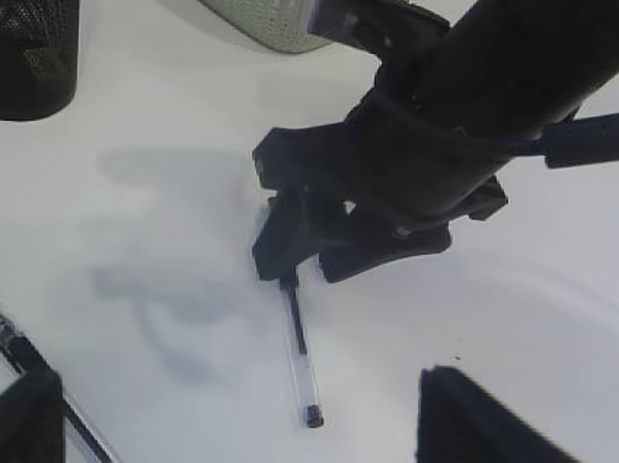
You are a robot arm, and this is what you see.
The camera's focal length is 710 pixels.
How far would my fingertips travel in a straight line to get to the pen at (13, 344)?
a: 25.1 centimetres
b: 13.4 centimetres
a: 25.1 centimetres
